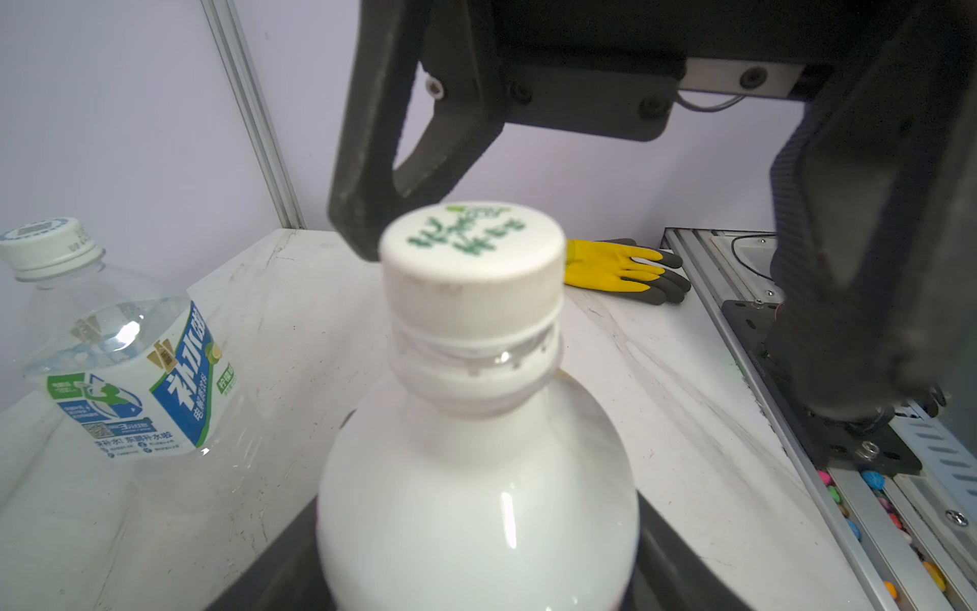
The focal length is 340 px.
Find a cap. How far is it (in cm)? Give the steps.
Location: (473, 259)
Opposite edges: (383, 275), (563, 275)
Size in pixels = 563 − 383 = 180 px
Physical size ≈ 2.7 cm
Depth = focal length × physical size / size in pixels = 340 × 2.7 / 180 = 5.1 cm
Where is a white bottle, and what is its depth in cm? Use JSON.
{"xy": [480, 497], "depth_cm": 6.1}
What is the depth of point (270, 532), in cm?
24.0
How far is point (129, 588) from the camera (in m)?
0.217
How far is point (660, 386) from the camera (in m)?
0.334
